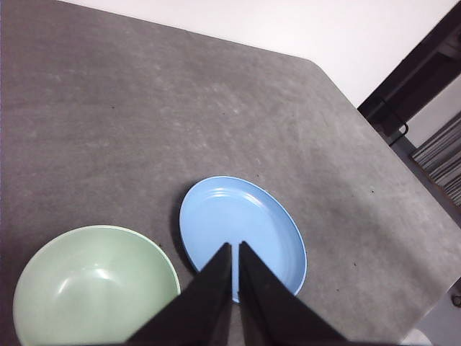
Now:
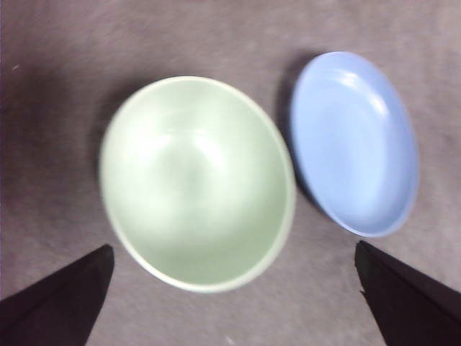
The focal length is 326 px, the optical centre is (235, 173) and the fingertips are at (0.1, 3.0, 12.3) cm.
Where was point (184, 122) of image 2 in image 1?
[80, 263]
